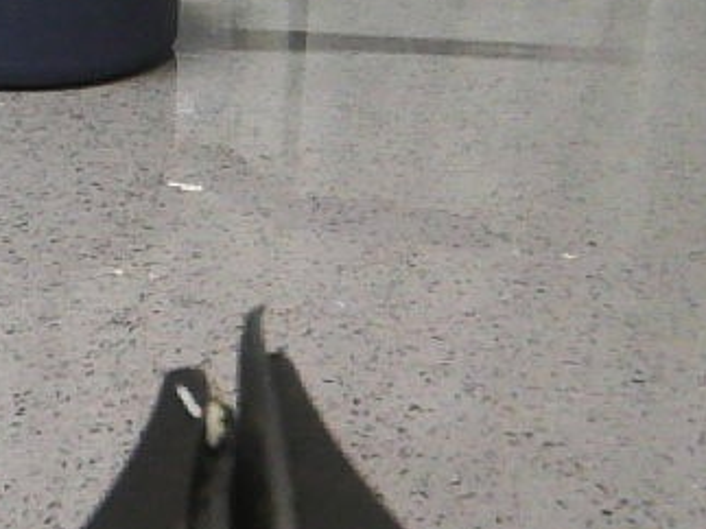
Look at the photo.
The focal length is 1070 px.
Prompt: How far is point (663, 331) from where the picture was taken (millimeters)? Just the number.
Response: 336

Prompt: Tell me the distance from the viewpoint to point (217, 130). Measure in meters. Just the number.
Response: 0.442

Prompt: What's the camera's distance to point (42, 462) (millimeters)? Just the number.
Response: 250

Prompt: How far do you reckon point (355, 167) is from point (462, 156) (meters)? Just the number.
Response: 0.049

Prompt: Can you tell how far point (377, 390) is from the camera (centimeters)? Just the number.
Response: 29.1

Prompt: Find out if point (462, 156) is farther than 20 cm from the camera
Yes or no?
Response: Yes.

